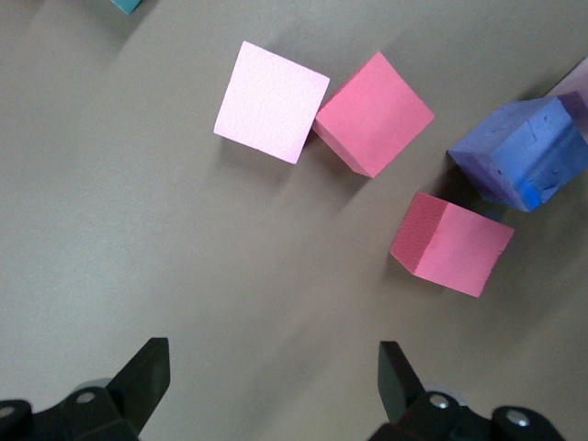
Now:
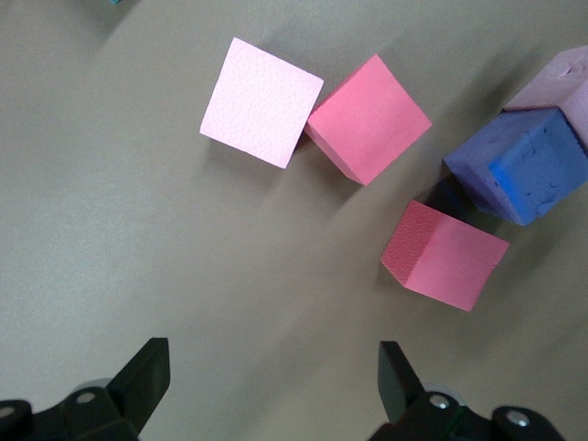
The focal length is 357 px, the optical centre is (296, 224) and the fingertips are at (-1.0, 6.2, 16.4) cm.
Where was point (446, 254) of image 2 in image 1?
[453, 242]
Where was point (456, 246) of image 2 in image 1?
[462, 234]
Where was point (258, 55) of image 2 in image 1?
[267, 57]
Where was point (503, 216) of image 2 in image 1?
[507, 203]
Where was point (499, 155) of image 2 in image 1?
[501, 144]
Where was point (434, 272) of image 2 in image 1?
[442, 260]
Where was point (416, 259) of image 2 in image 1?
[424, 247]
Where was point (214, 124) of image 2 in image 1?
[227, 124]
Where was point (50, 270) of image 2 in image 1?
[73, 271]
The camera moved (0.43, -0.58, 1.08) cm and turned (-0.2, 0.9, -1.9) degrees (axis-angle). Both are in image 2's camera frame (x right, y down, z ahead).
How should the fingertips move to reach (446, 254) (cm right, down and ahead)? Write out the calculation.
Match in image 1: (453, 242)
Lens distortion: small
With the camera's turn undone = (453, 242) rotated by (0.2, -0.9, 1.9) degrees = (446, 246)
Disparity in y = 246 - 254 = -8 px, too small to triangulate
Estimated depth ≈ 25.8 cm
Right of the camera = (x - centre x) · depth / focal length = (446 - 296) · 25.8 / 357 = 10.8 cm
Down from the camera = (y - centre y) · depth / focal length = (254 - 224) · 25.8 / 357 = 2.2 cm
Offset = (right, down, depth) - fingertips = (10.8, 2.2, 25.8) - (-1.0, 6.2, 16.4) = (11.8, -4.0, 9.4) cm
Between the fingers? no
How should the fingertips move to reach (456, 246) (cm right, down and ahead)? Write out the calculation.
Match in image 1: (462, 234)
Lens distortion: small
With the camera's turn undone = (462, 234) rotated by (0.2, -0.9, 1.9) degrees = (455, 238)
Disparity in y = 238 - 246 = -8 px, too small to triangulate
Estimated depth ≈ 25.7 cm
Right of the camera = (x - centre x) · depth / focal length = (456 - 296) · 25.7 / 357 = 11.5 cm
Down from the camera = (y - centre y) · depth / focal length = (246 - 224) · 25.7 / 357 = 1.6 cm
Offset = (right, down, depth) - fingertips = (11.5, 1.6, 25.7) - (-1.0, 6.2, 16.4) = (12.5, -4.6, 9.3) cm
Between the fingers? no
